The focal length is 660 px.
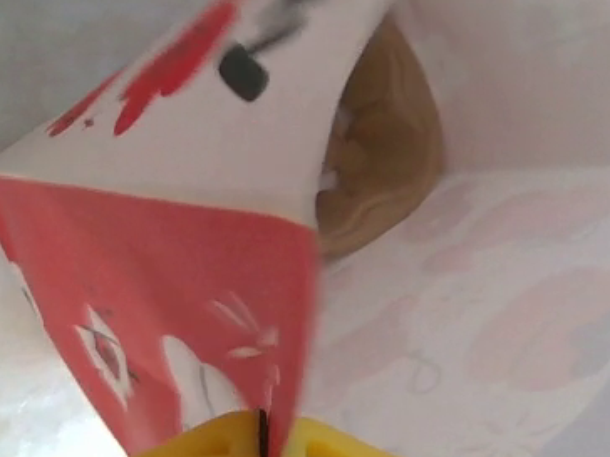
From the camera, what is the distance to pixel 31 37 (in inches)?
11.52

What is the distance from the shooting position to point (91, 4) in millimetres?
304

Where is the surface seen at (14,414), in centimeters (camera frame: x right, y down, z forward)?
(-13.6, 8.7, 30.1)

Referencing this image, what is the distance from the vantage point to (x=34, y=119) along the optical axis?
0.970ft

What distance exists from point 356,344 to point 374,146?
0.12 m

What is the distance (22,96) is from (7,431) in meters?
0.15

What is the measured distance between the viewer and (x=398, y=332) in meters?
0.27

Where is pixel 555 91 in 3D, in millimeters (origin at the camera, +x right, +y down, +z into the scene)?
(112, -62, 300)

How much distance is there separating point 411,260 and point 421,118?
0.08 m

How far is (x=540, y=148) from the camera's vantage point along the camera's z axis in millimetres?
315

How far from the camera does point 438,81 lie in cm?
34.0

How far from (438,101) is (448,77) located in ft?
0.05

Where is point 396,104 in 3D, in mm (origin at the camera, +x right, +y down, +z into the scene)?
(47, -64, 341)

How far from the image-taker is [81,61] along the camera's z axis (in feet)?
1.00

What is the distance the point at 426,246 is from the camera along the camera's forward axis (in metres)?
0.31

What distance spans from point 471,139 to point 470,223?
5.0 cm

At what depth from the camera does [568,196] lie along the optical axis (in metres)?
0.29
